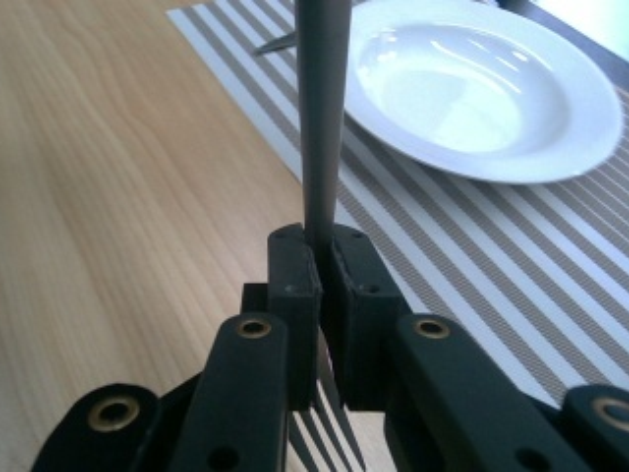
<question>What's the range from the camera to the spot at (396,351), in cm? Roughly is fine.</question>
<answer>approximately 7 centimeters</answer>
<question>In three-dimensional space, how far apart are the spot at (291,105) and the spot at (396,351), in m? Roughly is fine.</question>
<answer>approximately 0.28 meters</answer>
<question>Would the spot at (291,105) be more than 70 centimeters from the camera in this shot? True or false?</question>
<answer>false</answer>
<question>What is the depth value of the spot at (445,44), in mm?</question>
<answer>approximately 363 millimeters</answer>
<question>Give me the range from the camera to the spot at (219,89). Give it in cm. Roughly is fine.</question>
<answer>approximately 32 centimeters</answer>
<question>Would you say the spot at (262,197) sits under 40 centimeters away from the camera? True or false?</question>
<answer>true</answer>
